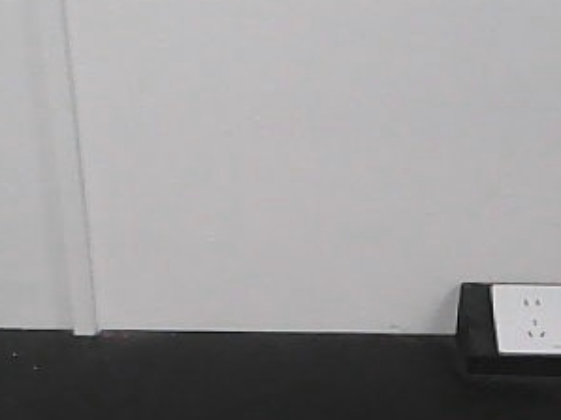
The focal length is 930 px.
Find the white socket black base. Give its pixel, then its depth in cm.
(546, 330), 99.6 cm
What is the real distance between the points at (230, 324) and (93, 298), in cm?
16.1
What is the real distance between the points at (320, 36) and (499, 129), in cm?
21.2
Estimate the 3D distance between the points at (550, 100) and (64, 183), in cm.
52.3
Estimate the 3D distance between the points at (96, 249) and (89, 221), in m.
0.035
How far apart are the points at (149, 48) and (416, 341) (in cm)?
44.1
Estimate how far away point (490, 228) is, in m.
1.020
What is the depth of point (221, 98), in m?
0.974
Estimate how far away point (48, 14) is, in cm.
93.6
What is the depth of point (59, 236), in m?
1.041
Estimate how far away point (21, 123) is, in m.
0.990
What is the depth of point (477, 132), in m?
0.977
